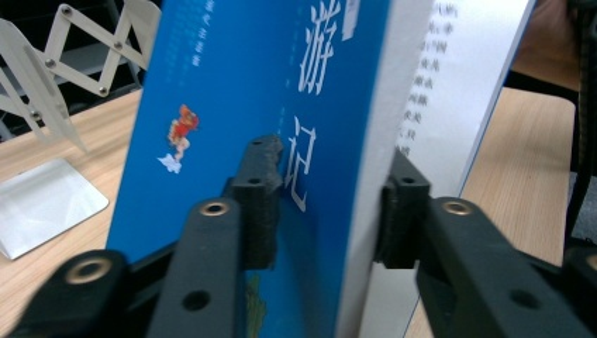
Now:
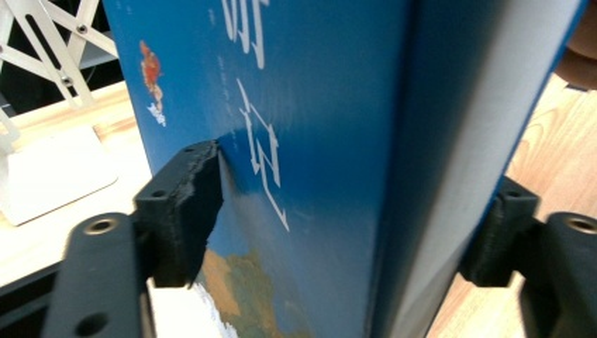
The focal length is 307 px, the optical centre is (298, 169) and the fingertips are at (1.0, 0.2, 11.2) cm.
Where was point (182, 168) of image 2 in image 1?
[261, 159]
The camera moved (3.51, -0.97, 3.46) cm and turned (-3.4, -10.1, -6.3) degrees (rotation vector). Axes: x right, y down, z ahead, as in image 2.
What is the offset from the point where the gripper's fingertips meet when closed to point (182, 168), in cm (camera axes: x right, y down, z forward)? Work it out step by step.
In image 1: (261, 159)
Lens distortion: small
Corrected for the turn = (261, 159) rotated by (3.4, 10.1, 6.3) degrees = (318, 140)
Disparity in x = 318 - 182 = 136 px
Pixels from centre = 318 - 298 = 20 px
Depth = (focal length * move right - pixels from centre * move ahead) / disparity = (307 * 3.51 - 20 * 3.46) / 136 = (1077.57 - 69.2) / 136 = 1008.37 / 136 = 7.4 cm
Right of the camera = (x - centre x) * depth / focal length = (182 - 298) * 7.4 / 307 = -2.8 cm
Down from the camera = (y - centre y) * depth / focal length = (168 - 169) * 7.4 / 307 = 0.0 cm
From the fingertips = (right, down, depth) - fingertips = (-2.8, 0.0, 7.4) - (1.0, 0.2, 11.2) = (-3.8, -0.2, -3.8) cm
Would the fingertips close on that exact spot? maybe
